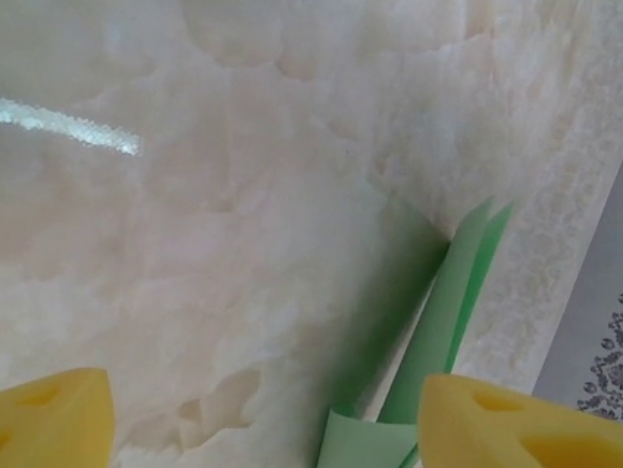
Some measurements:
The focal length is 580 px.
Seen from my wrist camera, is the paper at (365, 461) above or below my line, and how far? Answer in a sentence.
Aligning the fingers with the paper at (365, 461), as seen in the wrist camera, takes a vertical move of 13.2 cm down.
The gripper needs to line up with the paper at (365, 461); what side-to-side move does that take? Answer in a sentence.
For the fingers to line up with the paper at (365, 461), the hand should shift 4.1 cm right.
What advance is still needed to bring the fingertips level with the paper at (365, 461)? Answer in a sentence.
Measured along the approach axis, the fingertips are short of the paper at (365, 461) by 9.4 cm.
